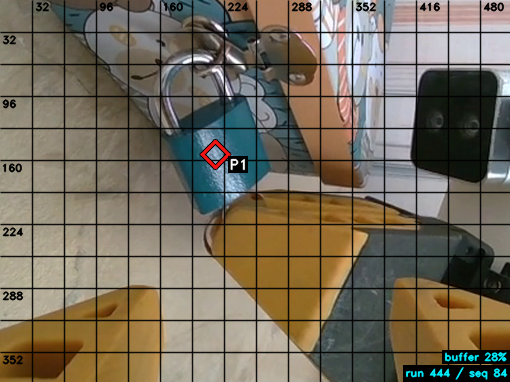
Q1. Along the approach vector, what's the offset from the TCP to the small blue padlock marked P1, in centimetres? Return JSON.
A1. {"result_cm": 4.1}

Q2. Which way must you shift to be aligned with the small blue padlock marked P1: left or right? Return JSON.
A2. {"result": "left"}

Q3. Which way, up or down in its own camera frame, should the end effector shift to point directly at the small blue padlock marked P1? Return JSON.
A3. {"result": "up"}

